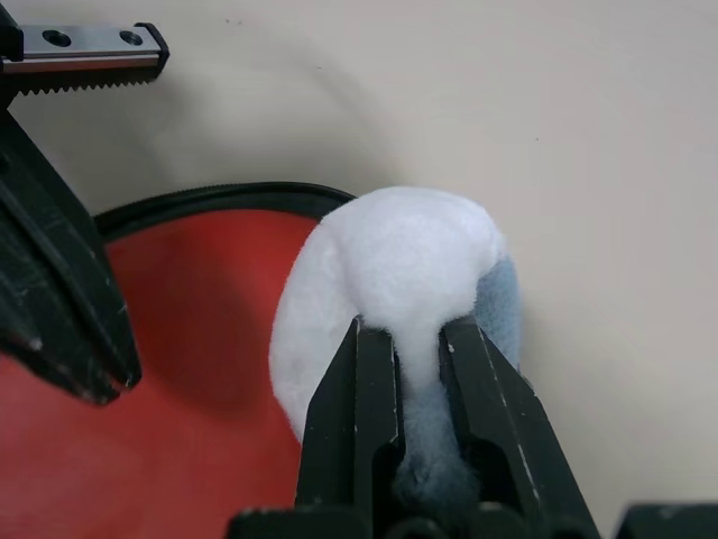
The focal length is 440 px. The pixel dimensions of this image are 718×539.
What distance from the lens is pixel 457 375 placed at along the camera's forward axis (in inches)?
2.81

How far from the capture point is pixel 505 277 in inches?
4.06

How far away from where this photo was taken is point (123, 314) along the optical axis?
10.3 cm

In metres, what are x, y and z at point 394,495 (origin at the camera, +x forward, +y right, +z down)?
(0.067, 0.006, 0.034)

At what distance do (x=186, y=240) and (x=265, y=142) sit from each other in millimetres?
64

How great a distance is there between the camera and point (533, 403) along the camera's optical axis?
6.9 cm

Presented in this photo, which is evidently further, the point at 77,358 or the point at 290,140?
the point at 290,140

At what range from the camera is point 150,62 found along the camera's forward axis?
0.131 metres

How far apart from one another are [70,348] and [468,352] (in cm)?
8.1

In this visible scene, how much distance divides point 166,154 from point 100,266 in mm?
103

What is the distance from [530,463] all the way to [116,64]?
139 mm

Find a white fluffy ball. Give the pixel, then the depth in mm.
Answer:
(404, 258), 86 mm

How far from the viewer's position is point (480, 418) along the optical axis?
66 millimetres

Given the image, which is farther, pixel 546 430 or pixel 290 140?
pixel 290 140

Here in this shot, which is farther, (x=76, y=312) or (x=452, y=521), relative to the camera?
(x=76, y=312)

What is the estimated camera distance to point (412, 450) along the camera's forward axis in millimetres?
70

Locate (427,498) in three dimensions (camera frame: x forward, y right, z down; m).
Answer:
(0.065, 0.011, 0.034)

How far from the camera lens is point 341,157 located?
0.674ft
